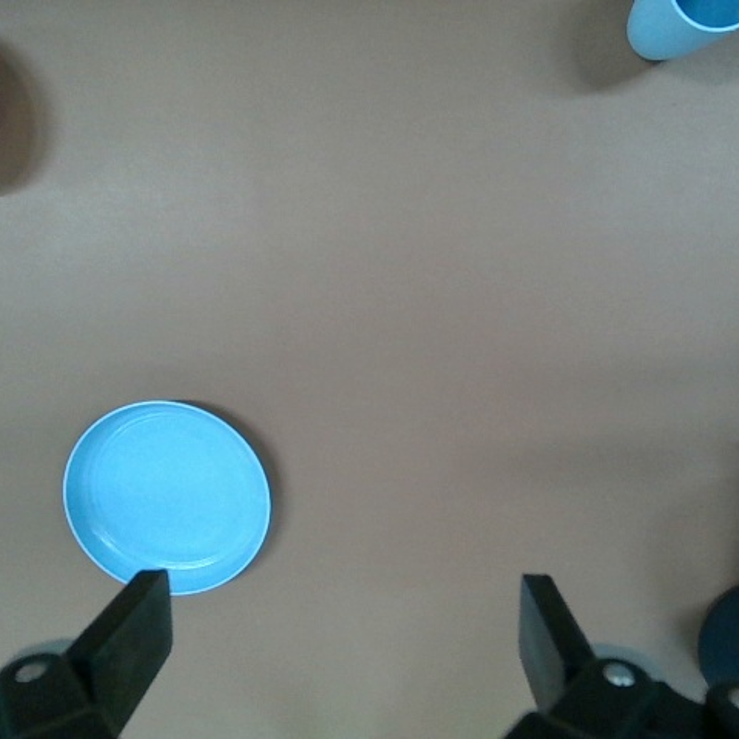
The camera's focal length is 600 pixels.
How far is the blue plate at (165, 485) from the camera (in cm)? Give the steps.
True size ≈ 19.9 cm
Opposite edges: (66, 472), (269, 519)
Size in pixels = √((269 − 66)² + (519 − 472)²) = 208 px
Depth = focal length × true size / size in pixels = 600 × 19.9 / 208 = 57.4 cm
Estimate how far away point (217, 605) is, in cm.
61.5
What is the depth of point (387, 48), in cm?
50.9
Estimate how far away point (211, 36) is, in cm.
50.7
